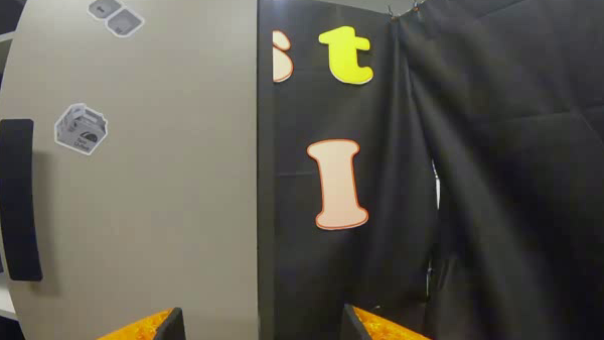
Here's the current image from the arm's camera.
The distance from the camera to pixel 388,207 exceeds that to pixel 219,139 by 30.1 inches.
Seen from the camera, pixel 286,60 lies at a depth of 41.8 inches.
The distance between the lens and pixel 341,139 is 41.4 inches.
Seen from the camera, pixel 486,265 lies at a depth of 30.0 inches.
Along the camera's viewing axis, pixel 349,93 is 43.3 inches out.
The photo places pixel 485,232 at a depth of 31.1 inches.
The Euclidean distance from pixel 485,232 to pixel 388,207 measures 14.1 inches.
